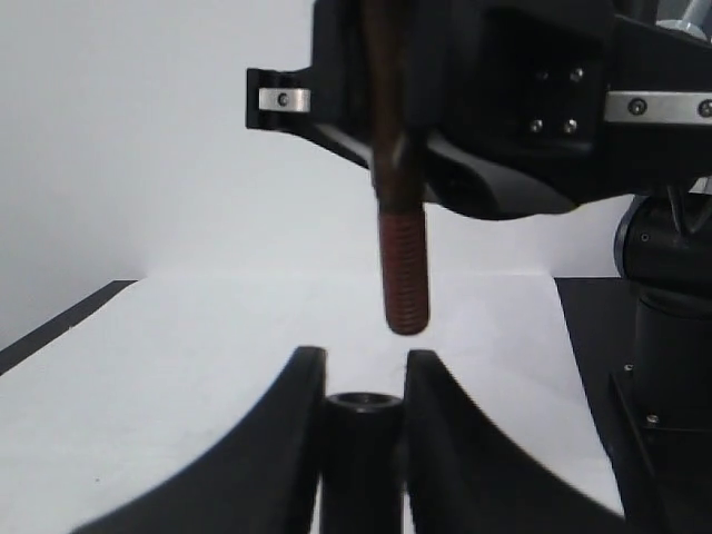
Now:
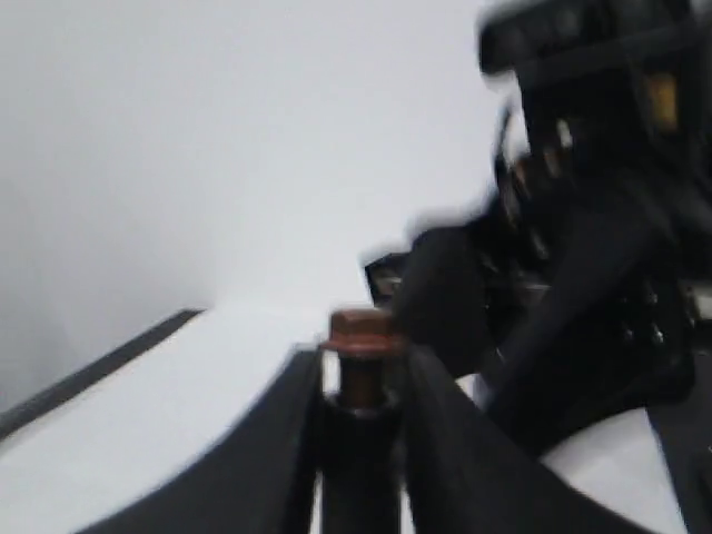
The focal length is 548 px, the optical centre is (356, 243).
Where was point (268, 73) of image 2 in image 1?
[181, 24]
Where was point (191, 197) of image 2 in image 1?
[110, 161]
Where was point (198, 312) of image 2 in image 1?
[129, 283]
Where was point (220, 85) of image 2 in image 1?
[130, 38]
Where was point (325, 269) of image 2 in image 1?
[258, 230]
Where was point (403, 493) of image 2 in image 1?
moved
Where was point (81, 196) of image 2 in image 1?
out of view
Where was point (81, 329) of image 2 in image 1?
[4, 309]
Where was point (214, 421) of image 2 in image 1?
[148, 388]
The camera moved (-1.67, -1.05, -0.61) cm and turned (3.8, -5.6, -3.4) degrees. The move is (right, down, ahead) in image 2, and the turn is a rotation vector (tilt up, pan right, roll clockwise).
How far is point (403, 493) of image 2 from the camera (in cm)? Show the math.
In image 1: it moved, so can't triangulate
Depth by eye ≈ 11.3 cm
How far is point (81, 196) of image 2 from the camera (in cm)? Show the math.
In image 1: out of view, so can't triangulate
Depth by eye ≈ 88.2 cm
